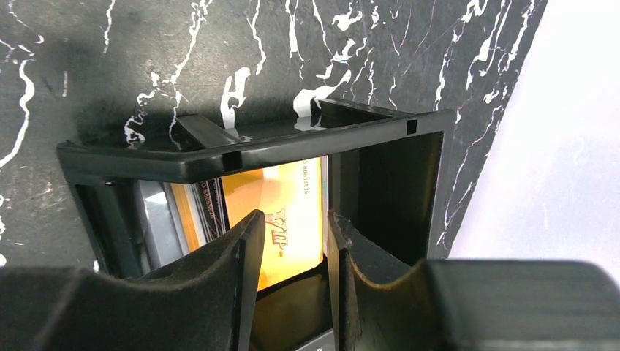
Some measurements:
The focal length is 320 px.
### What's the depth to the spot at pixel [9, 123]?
Around 14cm.

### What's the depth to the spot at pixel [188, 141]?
Around 14cm.

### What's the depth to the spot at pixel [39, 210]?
Around 15cm.

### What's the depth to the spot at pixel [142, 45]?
Around 15cm.

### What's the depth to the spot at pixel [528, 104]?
Around 34cm.

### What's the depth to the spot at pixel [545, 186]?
Around 33cm.

